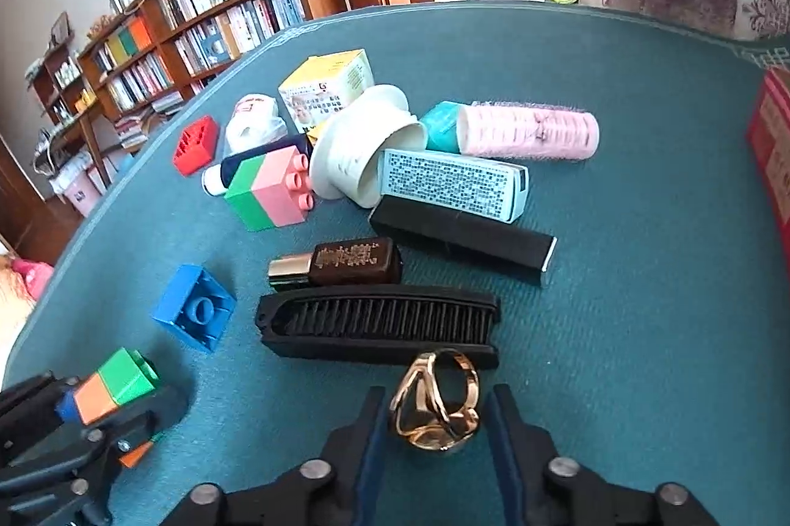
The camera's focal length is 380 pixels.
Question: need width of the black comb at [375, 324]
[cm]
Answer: Approximately 3cm.

